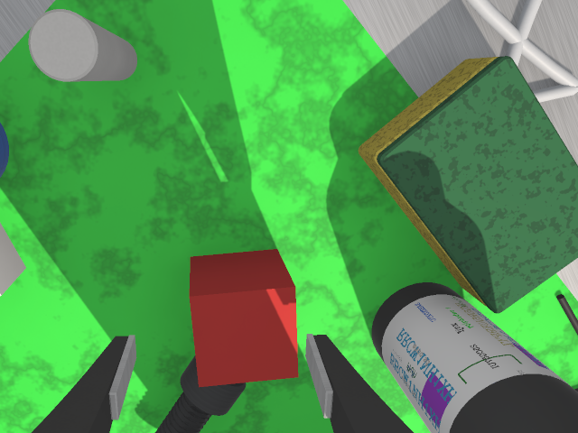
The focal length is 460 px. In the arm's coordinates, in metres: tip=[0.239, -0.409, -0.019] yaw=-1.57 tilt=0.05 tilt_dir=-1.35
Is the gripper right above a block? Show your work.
Block: at (243, 317)
Where the gripper would land: (219, 325)
Error right in the image ~ 0.010 m
Error up in the image ~ 0.003 m
Image right, in the arm's axes = (cos(yaw), sin(yaw)) = (cos(-1.57), sin(-1.57)) = (0.001, -1.000)
Image up, in the arm's axes = (-sin(yaw), cos(yaw)) = (1.000, 0.001)
Move = error right * image right + error up * image up = 0.010 * (0.001, -1.000) + 0.003 * (1.000, 0.001) = (0.003, -0.010) m
New position = tip + move = (0.239, -0.409) + (0.003, -0.010) = (0.242, -0.419) m
Distance to move = sqrt(0.003**2 + (-0.010)**2) = 0.010 m
Lined up (within 0.02 m)? 0.010 < 0.02, so yes
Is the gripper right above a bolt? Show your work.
Bolt: at (199, 403)
Where the gripper would land: (219, 325)
Error right in the image ~ -0.010 m
Error up in the image ~ -0.053 m
Image right, in the arm's axes = (cos(yaw), sin(yaw)) = (cos(-1.57), sin(-1.57)) = (0.001, -1.000)
Image up, in the arm's axes = (-sin(yaw), cos(yaw)) = (1.000, 0.001)
Move = error right * image right + error up * image up = -0.010 * (0.001, -1.000) + (-0.053) * (1.000, 0.001) = (-0.053, 0.010) m
New position = tip + move = (0.239, -0.409) + (-0.053, 0.010) = (0.186, -0.399) m
Distance to move = sqrt((-0.053)**2 + 0.010**2) = 0.054 m
Lined up (within 0.02 m)? 0.054 >= 0.02, so no
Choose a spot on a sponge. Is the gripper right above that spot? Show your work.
Sponge: at (488, 181)
Where the gripper would land: (219, 325)
Error right in the image ~ 0.120 m
Error up in the image ~ 0.058 m
Image right, in the arm's axes = (cos(yaw), sin(yaw)) = (cos(-1.57), sin(-1.57)) = (0.001, -1.000)
Image up, in the arm's axes = (-sin(yaw), cos(yaw)) = (1.000, 0.001)
Move = error right * image right + error up * image up = 0.120 * (0.001, -1.000) + 0.058 * (1.000, 0.001) = (0.058, -0.120) m
New position = tip + move = (0.239, -0.409) + (0.058, -0.120) = (0.297, -0.529) m
Distance to move = sqrt(0.058**2 + (-0.120)**2) = 0.133 m
Lined up (within 0.02 m)? 0.133 >= 0.02, so no
